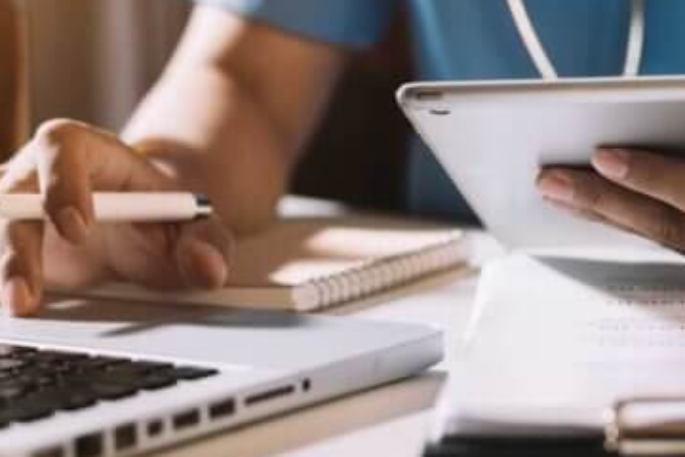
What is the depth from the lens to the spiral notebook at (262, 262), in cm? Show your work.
Edge pixels: (83, 294), (470, 250)
Physical span across the line of sight ≈ 20.2 cm
Span in the image = √((470 − 83)² + (294 − 250)²) = 389 px
Focal length ≈ 1640 px
Depth = focal length × physical span / span in the image = 1640 × 20.2 / 389 = 85.2 cm
